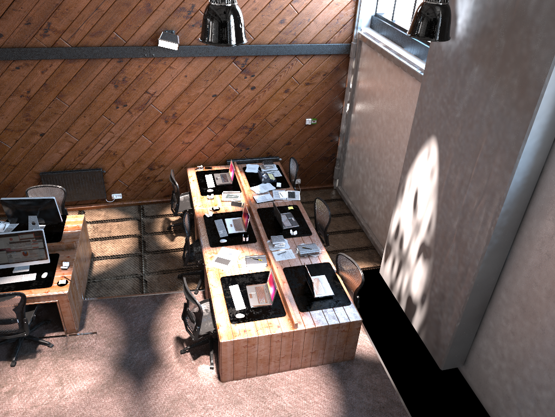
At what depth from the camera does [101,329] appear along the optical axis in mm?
6485

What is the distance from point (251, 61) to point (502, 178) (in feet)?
15.9

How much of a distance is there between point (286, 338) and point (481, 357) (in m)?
2.34

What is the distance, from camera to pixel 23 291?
598 cm

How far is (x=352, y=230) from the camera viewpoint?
28.6 feet

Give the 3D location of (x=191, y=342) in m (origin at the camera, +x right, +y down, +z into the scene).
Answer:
(-1.14, 1.76, 6.37)

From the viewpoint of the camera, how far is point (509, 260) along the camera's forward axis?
203 inches

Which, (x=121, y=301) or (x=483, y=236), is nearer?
(x=483, y=236)

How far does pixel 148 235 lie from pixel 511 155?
584 cm

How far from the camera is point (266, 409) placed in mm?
5616

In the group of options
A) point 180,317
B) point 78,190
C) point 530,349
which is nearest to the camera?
point 530,349

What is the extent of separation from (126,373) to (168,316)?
3.31ft

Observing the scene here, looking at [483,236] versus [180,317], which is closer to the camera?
[483,236]

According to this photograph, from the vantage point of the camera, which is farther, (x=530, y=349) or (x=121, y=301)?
(x=121, y=301)

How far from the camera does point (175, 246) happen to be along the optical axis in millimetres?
8047

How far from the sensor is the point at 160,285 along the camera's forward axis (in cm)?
725

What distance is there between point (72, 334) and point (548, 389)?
560 centimetres

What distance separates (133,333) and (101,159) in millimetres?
3389

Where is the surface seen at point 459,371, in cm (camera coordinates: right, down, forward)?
(235, 210, 624)

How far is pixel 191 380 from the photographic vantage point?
5888mm

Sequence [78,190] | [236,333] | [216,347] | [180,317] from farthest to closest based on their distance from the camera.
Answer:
1. [78,190]
2. [180,317]
3. [216,347]
4. [236,333]

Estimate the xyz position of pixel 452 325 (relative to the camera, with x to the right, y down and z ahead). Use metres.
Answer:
(2.07, 1.38, 5.73)

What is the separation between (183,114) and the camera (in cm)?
832
